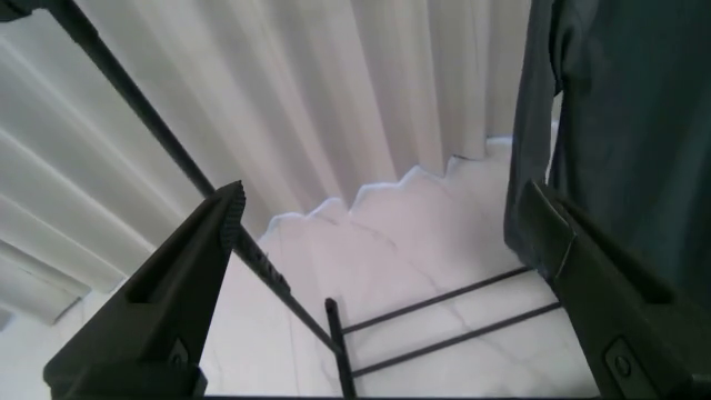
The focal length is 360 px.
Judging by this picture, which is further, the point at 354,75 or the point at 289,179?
the point at 289,179

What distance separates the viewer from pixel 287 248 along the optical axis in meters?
1.47

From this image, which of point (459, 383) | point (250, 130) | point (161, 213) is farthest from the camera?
point (161, 213)

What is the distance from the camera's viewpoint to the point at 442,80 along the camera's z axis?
47.82 inches

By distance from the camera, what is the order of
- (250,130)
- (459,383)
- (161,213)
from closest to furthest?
(459,383) → (250,130) → (161,213)

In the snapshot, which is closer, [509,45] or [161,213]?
[509,45]

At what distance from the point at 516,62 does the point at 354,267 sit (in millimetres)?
922

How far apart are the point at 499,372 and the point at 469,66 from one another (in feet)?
3.13

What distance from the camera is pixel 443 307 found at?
116.6 cm

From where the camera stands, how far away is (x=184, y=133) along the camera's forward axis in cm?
112.3

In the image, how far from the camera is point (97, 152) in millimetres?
1127

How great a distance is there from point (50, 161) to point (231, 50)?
657 millimetres

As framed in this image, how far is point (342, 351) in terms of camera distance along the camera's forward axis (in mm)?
1116

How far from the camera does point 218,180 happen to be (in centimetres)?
127.3

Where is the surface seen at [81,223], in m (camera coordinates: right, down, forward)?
(-0.967, 0.075, 1.270)

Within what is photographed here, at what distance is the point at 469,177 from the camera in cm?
147.4

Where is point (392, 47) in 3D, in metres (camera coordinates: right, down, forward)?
(0.120, -0.480, 1.113)

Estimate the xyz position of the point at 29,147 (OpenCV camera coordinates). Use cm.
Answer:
(-93.7, -16.1, 103.1)

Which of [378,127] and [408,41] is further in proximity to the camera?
[378,127]

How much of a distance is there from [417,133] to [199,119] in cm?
77.6

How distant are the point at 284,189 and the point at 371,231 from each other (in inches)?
14.96

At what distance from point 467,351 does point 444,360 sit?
71mm

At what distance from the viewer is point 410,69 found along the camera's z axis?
3.864 ft
